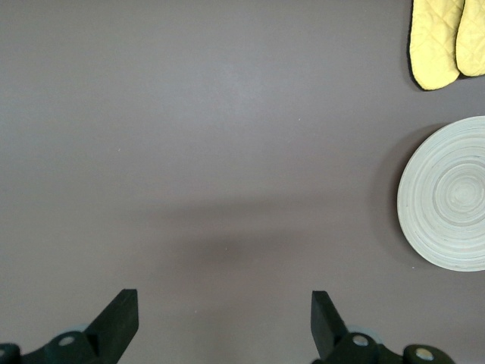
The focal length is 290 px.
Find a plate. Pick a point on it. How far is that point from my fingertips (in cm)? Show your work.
Where the fingertips would meet: pixel (226, 296), depth ≈ 16.4 cm
Plate: pixel (442, 186), depth ≈ 56.3 cm
Forward = object depth - fingertip depth = 56.3 - 16.4 = 39.9 cm
Right of the fingertips ≈ 39.2 cm
Down from the fingertips ≈ -6.0 cm
Total distance = √(forward² + right² + down²) = √(39.9² + 39.2² + (-6.0)²) = 56.3 cm
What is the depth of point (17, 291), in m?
0.592
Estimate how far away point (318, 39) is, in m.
0.526
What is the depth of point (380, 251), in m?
0.598
